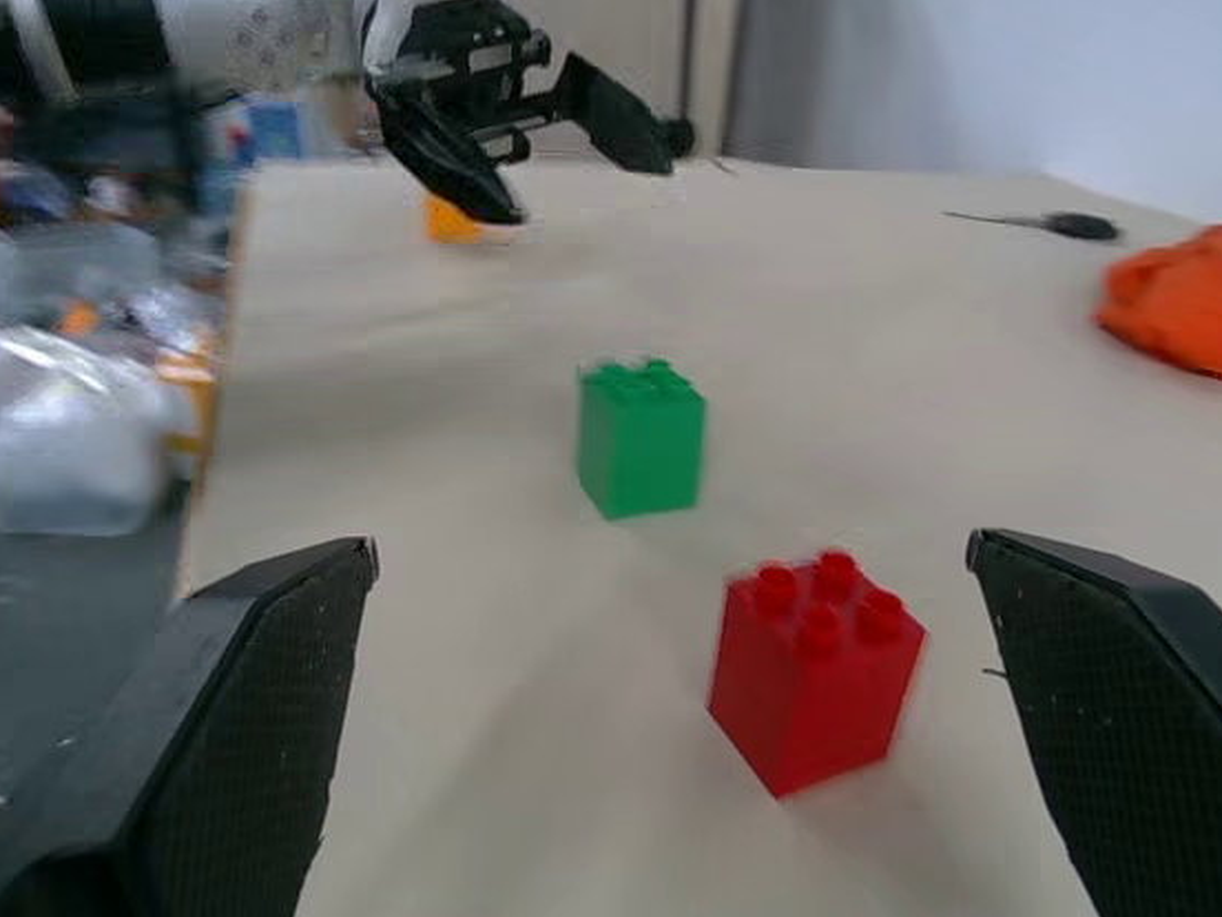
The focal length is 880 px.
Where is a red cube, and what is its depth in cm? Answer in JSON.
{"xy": [820, 647], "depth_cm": 16.5}
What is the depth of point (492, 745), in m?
0.186
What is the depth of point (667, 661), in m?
0.214
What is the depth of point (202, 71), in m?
0.332
